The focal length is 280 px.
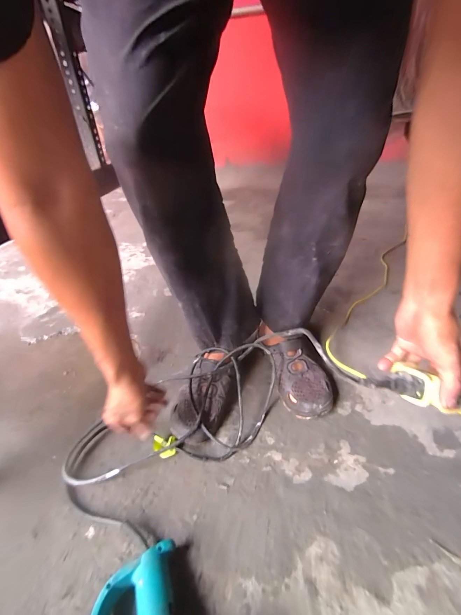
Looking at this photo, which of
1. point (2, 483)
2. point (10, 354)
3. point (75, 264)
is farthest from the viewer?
point (10, 354)

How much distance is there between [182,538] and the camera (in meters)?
0.41

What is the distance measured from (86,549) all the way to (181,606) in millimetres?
158

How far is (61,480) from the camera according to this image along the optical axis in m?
0.48

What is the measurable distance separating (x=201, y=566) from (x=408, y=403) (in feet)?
1.52

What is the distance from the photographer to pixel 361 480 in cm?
46.3

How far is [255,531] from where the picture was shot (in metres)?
0.41

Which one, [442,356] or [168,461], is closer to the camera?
[442,356]

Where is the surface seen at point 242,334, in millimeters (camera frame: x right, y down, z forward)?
(25, 57, 581)

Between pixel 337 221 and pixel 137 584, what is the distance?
0.53m

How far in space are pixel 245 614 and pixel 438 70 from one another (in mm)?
620

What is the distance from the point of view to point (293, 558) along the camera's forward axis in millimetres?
379

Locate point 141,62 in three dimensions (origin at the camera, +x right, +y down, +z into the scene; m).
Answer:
(-0.098, -0.271, 0.307)

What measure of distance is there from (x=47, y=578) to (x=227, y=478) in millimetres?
275

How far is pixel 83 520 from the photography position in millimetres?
430

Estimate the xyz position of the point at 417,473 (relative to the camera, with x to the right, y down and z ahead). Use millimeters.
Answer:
(310, 275, 460)

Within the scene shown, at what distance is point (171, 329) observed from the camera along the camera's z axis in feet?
2.67

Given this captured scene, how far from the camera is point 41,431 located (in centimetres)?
56.6

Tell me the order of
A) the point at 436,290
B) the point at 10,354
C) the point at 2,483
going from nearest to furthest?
the point at 436,290 → the point at 2,483 → the point at 10,354

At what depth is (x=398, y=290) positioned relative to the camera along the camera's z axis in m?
0.89

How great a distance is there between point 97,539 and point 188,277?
0.41 meters

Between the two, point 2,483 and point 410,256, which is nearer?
point 410,256

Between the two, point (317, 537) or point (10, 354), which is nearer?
point (317, 537)
